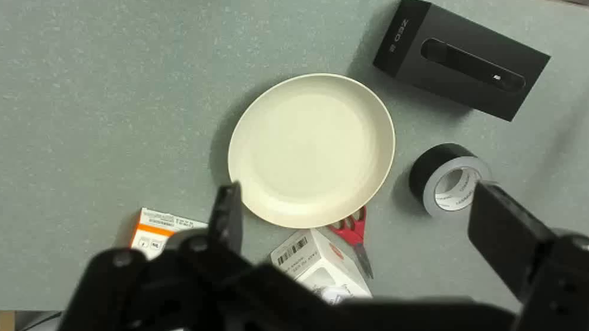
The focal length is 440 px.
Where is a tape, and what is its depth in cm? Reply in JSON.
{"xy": [447, 172], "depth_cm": 67.7}
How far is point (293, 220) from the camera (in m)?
0.70
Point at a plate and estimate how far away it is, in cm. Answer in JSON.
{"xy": [312, 143], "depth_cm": 67.0}
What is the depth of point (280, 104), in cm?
63.2
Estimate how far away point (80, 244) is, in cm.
68.3
